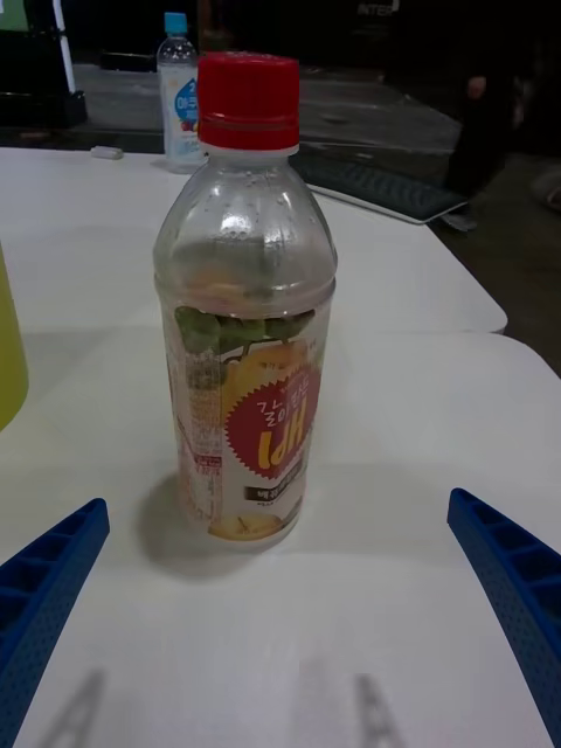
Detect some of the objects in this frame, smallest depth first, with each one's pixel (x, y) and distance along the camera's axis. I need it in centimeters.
- plastic bottle with red cap: [246, 255]; 14.4 cm
- plastic bottle with blue cap: [177, 59]; 64.3 cm
- black keyboard: [411, 199]; 66.3 cm
- small white object: [103, 152]; 78.4 cm

